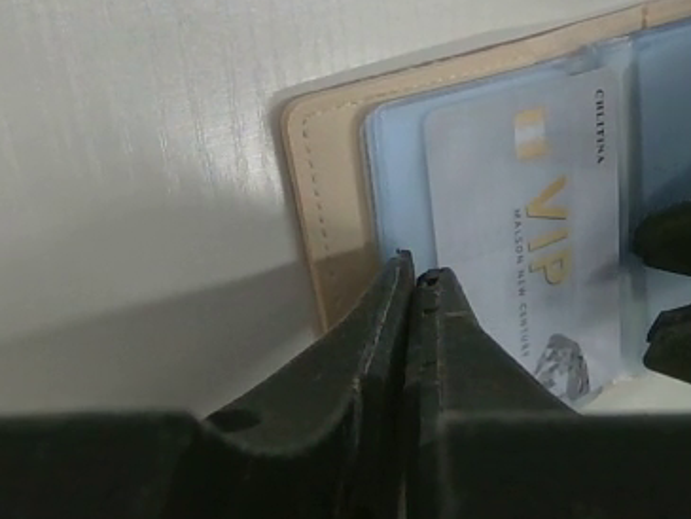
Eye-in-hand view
Q: I need the actual distance from the point at <523, 300> to the point at <19, 50>, not the on-screen one. Answer in centimetres. Reply in plain English.
A: Approximately 11.4 centimetres.
Q: the depth at the point at <59, 288> in centimetres? Reply in plain English.
A: Depth: 12.9 centimetres.
Q: Tell me the distance between the point at <673, 205> and the point at <396, 233>. Answer in centimetres. Reply in plain English.
A: It comes to 8.2 centimetres.
Q: Say the depth of the point at <523, 300>. Answer in centimetres. Reply in plain English.
A: Depth: 17.1 centimetres.
Q: what depth is the point at <275, 116> at
Answer in centimetres. Reply in plain English.
A: Its depth is about 13.8 centimetres.
Q: Depth estimate for the point at <19, 50>, please. Answer in centimetres. Reply in plain English.
A: Looks like 11.6 centimetres.
